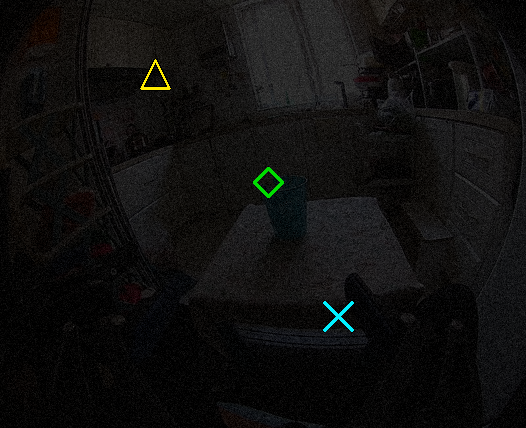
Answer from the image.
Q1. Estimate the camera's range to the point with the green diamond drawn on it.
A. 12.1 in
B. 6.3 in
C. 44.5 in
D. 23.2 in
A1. D

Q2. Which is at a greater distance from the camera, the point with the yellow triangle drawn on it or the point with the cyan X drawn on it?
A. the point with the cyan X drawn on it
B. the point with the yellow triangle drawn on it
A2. B

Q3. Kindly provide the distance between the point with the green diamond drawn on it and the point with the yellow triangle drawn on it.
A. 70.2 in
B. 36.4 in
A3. A

